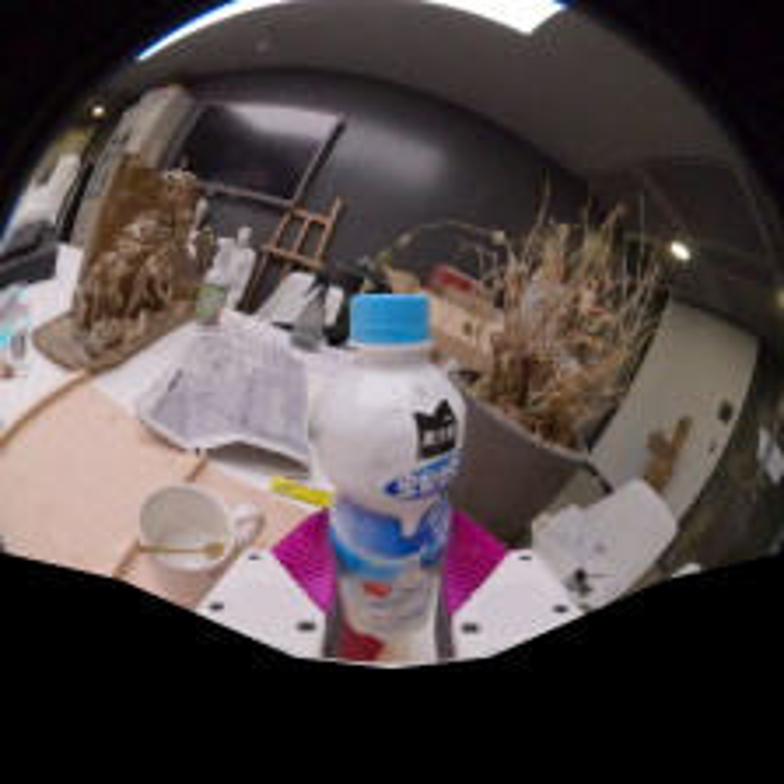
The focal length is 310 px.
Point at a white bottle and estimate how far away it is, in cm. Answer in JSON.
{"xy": [390, 474], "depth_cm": 8.6}
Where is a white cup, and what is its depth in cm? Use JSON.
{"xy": [187, 530], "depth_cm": 21.9}
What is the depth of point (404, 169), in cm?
189.3
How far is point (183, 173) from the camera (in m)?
0.396
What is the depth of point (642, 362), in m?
2.945
